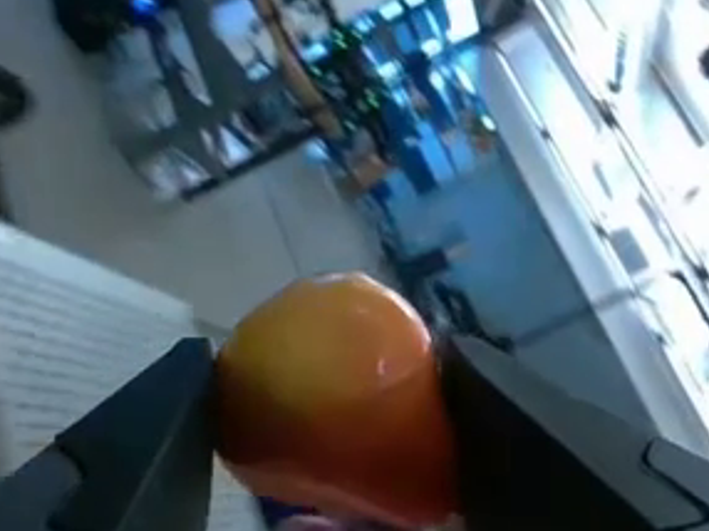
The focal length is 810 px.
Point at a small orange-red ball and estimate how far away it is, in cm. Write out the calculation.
Location: (328, 393)
Endpoints: (323, 277), (342, 512)
Span in the image = √((342 − 323)² + (512 − 277)²) = 236 px
Physical span ≈ 2.9 cm
Depth = focal length × physical span / span in the image = 810 × 2.9 / 236 = 10.0 cm
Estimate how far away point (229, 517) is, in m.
0.433
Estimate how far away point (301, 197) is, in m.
4.842
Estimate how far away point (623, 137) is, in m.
4.170
